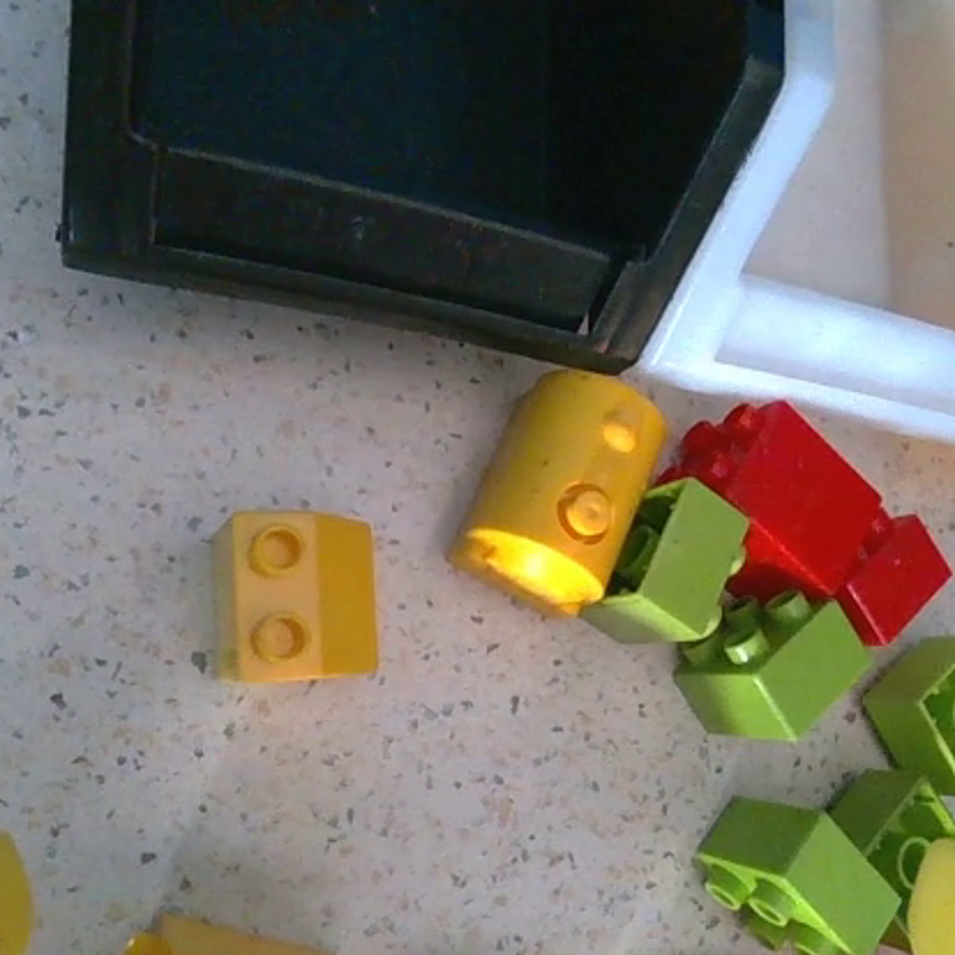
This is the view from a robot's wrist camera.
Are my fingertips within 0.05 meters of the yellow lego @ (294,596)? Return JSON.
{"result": false}
